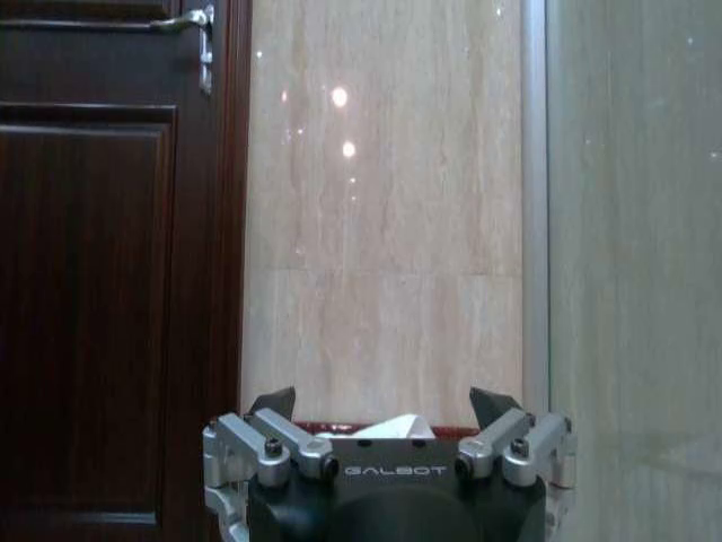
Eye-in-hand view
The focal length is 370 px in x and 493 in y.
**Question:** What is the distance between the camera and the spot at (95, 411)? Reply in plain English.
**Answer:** In camera coordinates, the spot at (95, 411) has a depth of 74.3 centimetres.

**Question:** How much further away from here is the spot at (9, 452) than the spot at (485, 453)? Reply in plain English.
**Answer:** How much farther the spot at (9, 452) is than the spot at (485, 453) from the camera: 60.5 centimetres.

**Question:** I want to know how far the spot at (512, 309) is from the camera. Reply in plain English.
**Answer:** The distance from the camera to the spot at (512, 309) comes out to 65.2 centimetres.

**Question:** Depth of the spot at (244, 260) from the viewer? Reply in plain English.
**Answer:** The camera sees the spot at (244, 260) at a depth of 65.3 centimetres.

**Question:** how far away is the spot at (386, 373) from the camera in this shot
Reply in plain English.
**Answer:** Seen from the camera, the spot at (386, 373) lies at a depth of 64.5 centimetres.

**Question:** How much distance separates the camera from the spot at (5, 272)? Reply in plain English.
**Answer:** From the viewpoint of this photo, the spot at (5, 272) is 75.5 centimetres away.

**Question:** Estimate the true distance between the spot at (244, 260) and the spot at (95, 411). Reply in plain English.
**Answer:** The estimated distance from the spot at (95, 411) to the spot at (244, 260) is 41.9 centimetres.

